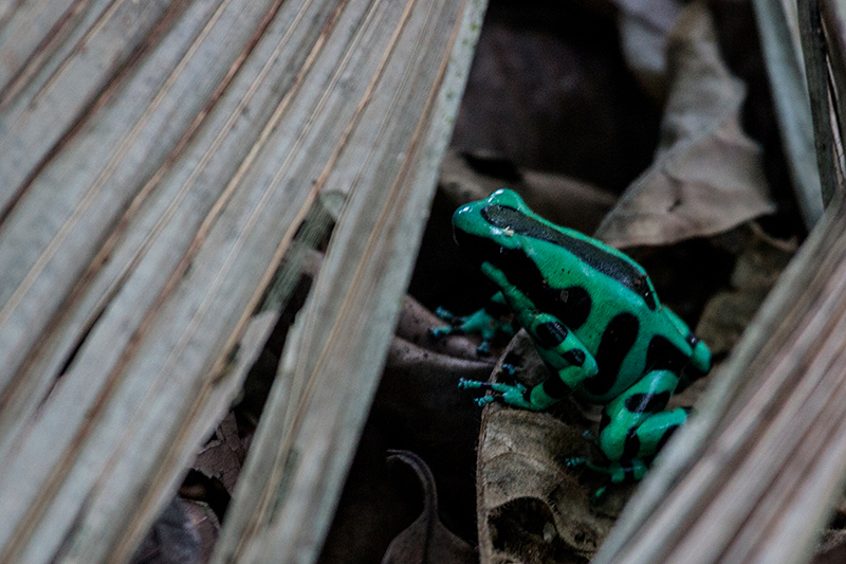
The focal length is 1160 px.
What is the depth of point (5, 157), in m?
0.092
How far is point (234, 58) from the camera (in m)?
0.103
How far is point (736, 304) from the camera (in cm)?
15.1
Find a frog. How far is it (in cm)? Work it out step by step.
Pixel: (581, 329)
Edges: (475, 202), (669, 435)
Span in the image = sqrt((669 - 475)^2 + (435 - 202)^2) = 303 px
True span: about 3.6 cm
Depth = focal length * true span / span in the image = 1160 * 3.6 / 303 = 13.8 cm
